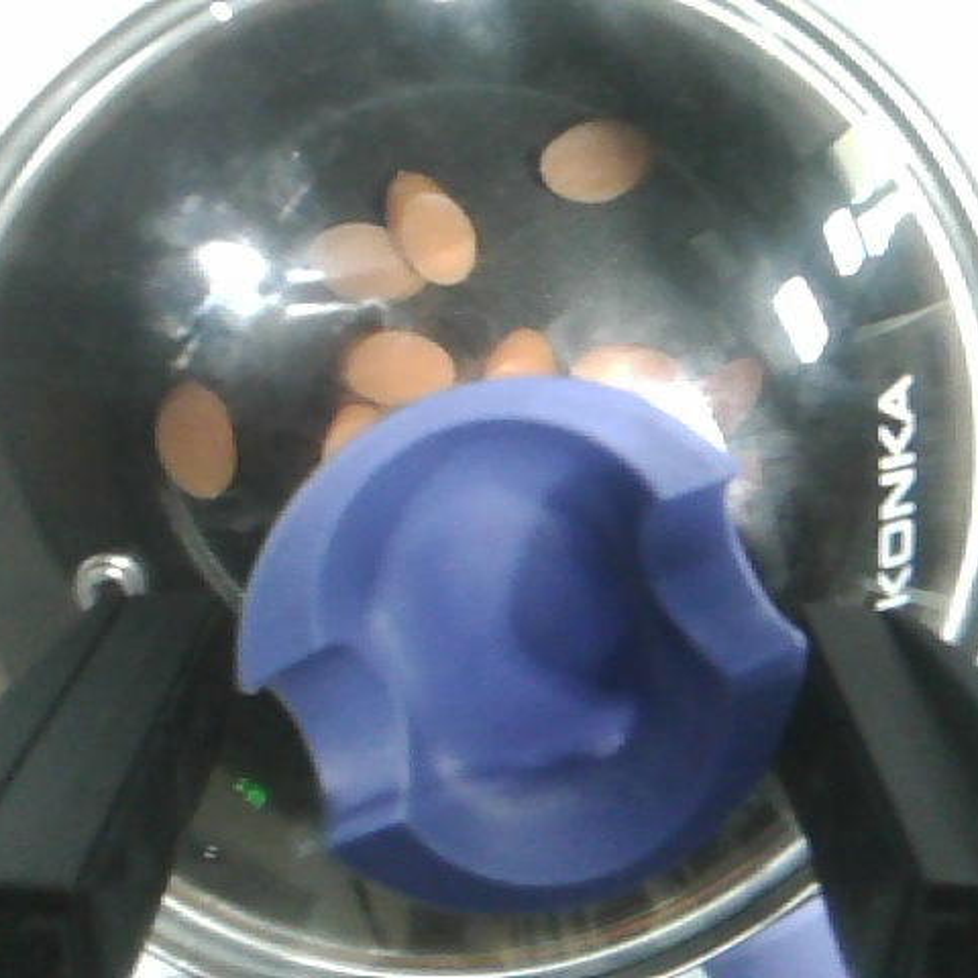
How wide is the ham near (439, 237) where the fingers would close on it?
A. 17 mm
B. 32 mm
A
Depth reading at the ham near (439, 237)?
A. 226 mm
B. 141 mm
A
